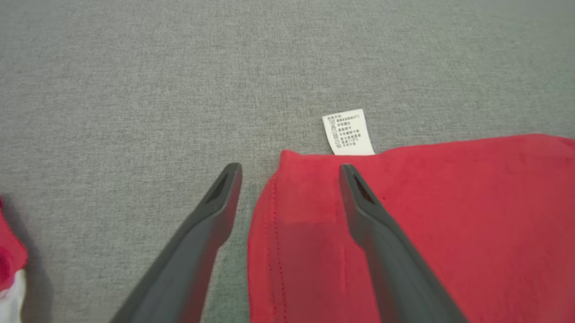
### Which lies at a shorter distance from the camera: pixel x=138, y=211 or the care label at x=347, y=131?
pixel x=138, y=211

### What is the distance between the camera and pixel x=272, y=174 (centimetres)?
13.8 centimetres

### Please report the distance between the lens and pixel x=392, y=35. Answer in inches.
7.1 inches

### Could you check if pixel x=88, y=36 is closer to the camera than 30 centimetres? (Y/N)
Y

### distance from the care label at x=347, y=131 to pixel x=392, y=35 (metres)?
0.094 metres

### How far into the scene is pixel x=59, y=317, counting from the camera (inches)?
4.4 inches

